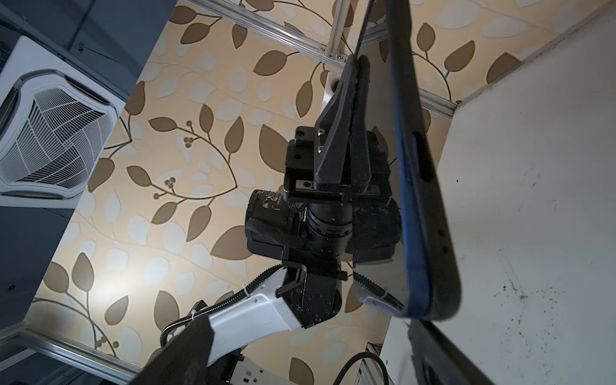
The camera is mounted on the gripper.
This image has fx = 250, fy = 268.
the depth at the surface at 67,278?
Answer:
69.6 cm
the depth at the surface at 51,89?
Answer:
158.9 cm
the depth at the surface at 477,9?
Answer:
49.2 cm
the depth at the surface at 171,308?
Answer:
70.8 cm
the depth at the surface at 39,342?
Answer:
65.9 cm
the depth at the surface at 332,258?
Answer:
27.9 cm
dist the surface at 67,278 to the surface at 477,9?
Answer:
119.0 cm
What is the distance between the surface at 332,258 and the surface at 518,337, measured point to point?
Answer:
28.9 cm
